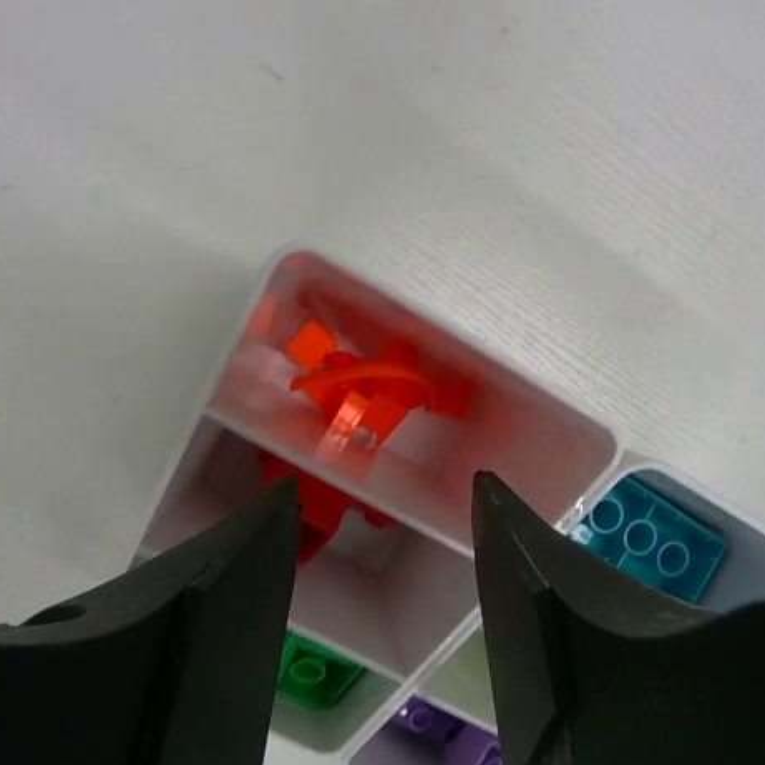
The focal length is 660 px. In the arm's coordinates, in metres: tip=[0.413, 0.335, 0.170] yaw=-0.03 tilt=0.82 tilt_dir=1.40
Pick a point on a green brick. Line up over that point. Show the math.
Green brick: pixel (317, 676)
Where the gripper would land: (360, 444)
Offset right in the picture: about -0.016 m
Offset up in the picture: about -0.088 m
Picture right, in the arm's axes = (cos(yaw), sin(yaw)) = (cos(-0.03), sin(-0.03)) = (1.000, -0.030)
Picture up, in the arm's axes = (-sin(yaw), cos(yaw)) = (0.030, 1.000)
Move = offset right * picture right + offset up * picture up = -0.016 * (1.000, -0.030) + (-0.088) * (0.030, 1.000) = (-0.019, -0.088) m
Goal = tip + move = (0.413, 0.335) + (-0.019, -0.088) = (0.394, 0.247) m
Length of the move = sqrt((-0.019)^2 + (-0.088)^2) = 0.090 m
Already lined up (within 0.02 m)? 0.090 >= 0.02, so no
